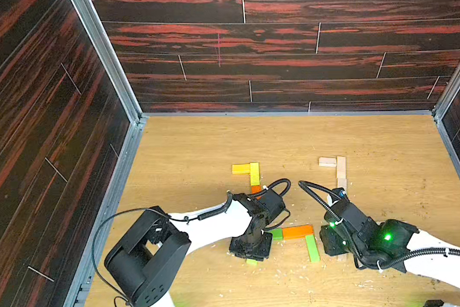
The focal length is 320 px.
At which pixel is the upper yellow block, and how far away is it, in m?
(254, 181), 1.018 m
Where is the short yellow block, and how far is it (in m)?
(237, 169), 1.040 m
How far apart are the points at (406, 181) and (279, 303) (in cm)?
55.7
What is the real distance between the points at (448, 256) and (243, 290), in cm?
52.2
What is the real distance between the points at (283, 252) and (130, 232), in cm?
50.0
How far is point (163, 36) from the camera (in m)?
0.99
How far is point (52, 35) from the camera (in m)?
0.80
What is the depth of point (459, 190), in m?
1.02
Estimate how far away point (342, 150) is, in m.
1.11
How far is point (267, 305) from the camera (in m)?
0.80
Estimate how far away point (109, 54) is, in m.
1.01
